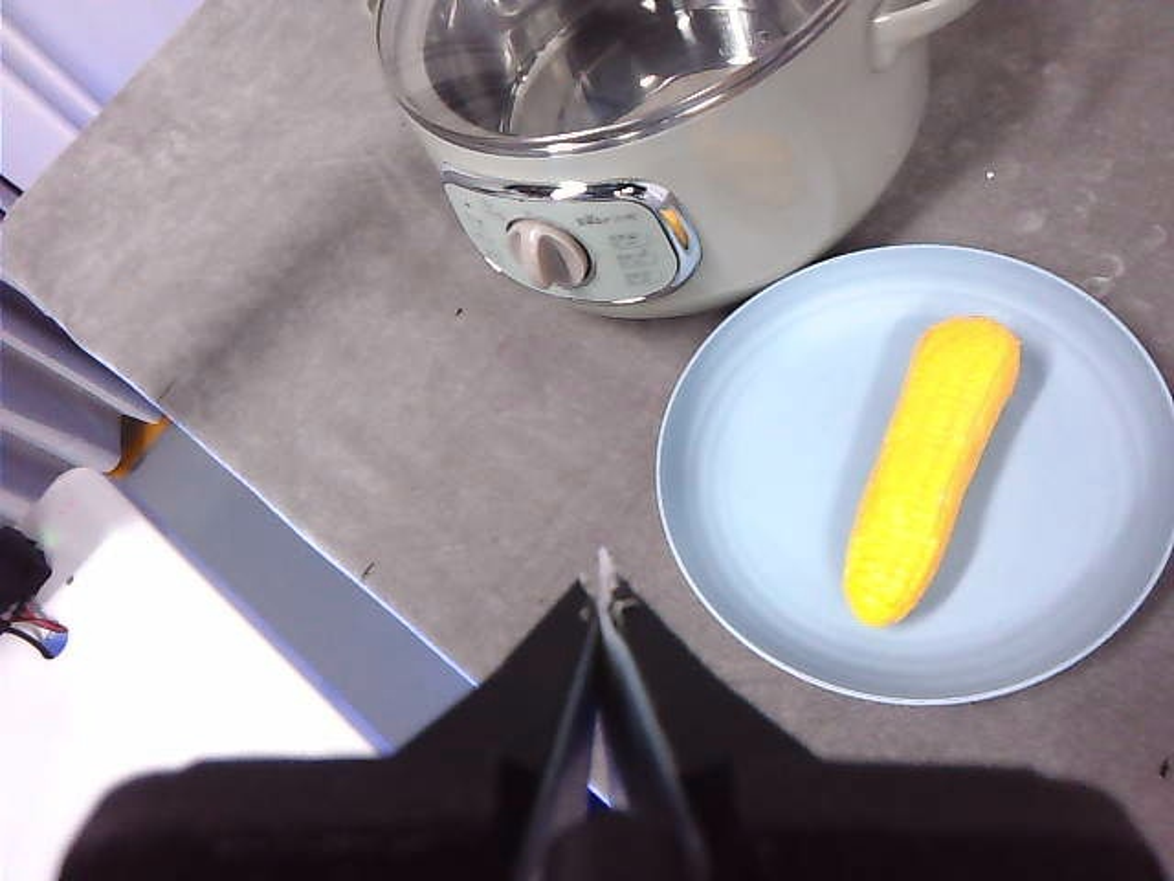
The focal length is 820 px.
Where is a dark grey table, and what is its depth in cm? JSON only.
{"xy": [331, 331], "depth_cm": 50.7}
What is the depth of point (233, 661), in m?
0.428
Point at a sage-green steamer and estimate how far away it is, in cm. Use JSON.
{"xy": [771, 164], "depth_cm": 33.0}
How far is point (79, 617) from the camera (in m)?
0.471
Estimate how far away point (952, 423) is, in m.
0.317
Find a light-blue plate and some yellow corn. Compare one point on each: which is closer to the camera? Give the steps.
Light-blue plate: pixel (771, 423), depth ≈ 38.1 cm
Yellow corn: pixel (932, 465), depth ≈ 31.3 cm
Comparison: 31.3 < 38.1
Answer: yellow corn
